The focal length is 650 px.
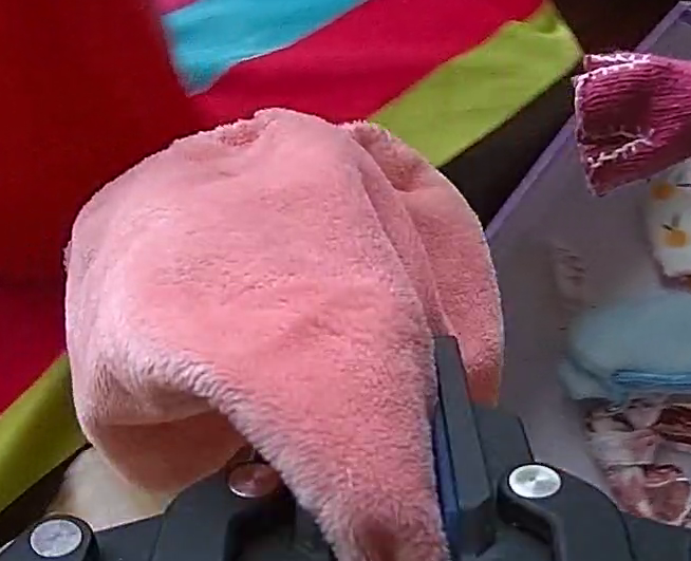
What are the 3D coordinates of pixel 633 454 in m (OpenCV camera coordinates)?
(0.147, 0.096, 0.310)

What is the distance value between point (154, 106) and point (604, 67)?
16.2 centimetres

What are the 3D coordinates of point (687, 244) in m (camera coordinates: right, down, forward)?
(0.208, -0.016, 0.361)

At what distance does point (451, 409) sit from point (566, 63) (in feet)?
0.923

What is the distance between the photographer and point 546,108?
307 millimetres

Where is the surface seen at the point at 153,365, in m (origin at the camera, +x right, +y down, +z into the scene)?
(-0.028, 0.013, 0.093)

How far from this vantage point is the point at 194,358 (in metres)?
0.092

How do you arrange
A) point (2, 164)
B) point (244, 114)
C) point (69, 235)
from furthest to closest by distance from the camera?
point (244, 114)
point (69, 235)
point (2, 164)

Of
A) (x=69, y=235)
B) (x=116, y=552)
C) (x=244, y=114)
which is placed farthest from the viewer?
(x=244, y=114)

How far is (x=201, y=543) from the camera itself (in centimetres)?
7.3

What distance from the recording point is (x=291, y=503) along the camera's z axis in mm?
85

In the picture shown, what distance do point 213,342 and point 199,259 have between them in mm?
17

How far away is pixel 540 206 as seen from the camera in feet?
0.995

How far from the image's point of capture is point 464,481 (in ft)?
0.267

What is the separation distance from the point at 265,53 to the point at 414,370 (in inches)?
9.90

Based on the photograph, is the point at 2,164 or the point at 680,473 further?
the point at 680,473

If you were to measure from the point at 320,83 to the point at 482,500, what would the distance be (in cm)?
25.8

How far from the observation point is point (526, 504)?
0.250 ft

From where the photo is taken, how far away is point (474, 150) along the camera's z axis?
0.962 ft

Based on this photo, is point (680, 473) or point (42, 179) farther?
point (680, 473)

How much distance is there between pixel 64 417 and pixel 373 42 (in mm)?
230

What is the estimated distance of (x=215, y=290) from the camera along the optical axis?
0.101 meters
